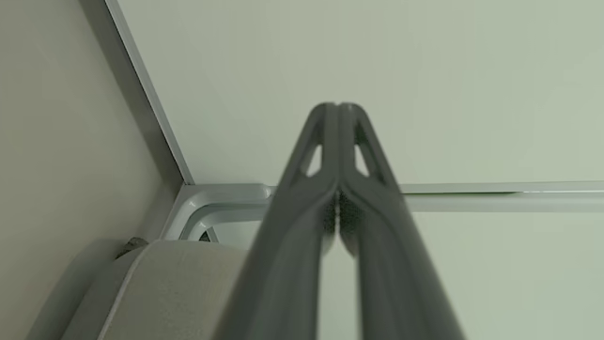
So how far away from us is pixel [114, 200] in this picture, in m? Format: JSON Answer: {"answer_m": 0.829}
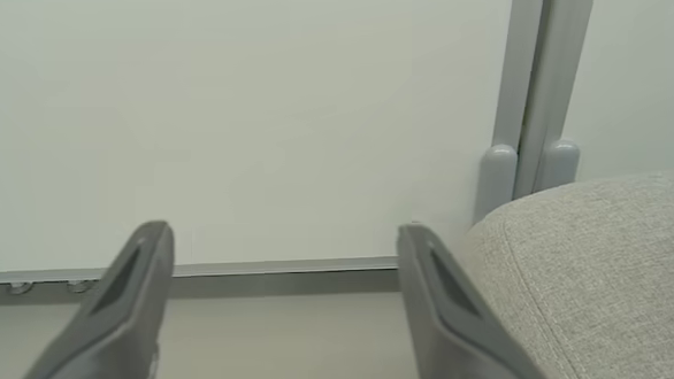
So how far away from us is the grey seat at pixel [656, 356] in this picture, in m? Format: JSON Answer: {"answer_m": 0.274}
